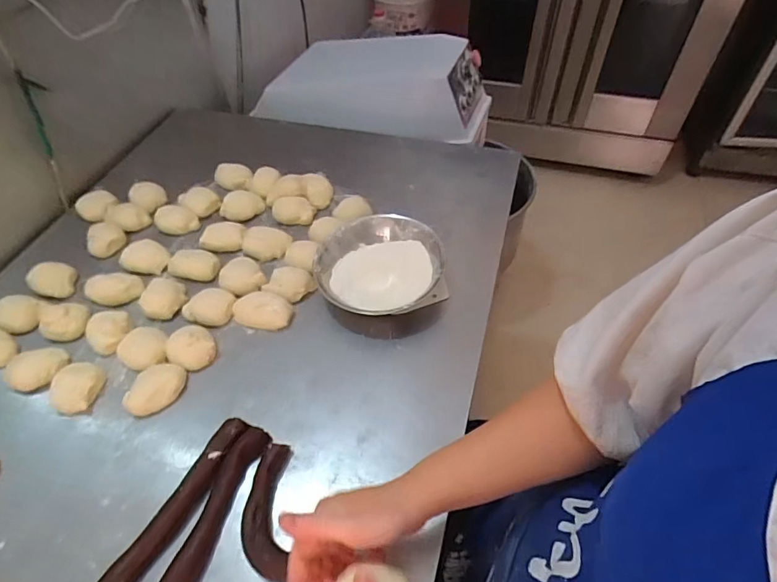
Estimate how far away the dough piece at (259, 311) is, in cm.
66.7
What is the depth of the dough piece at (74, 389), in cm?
60.4
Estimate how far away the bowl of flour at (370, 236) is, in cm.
69.3
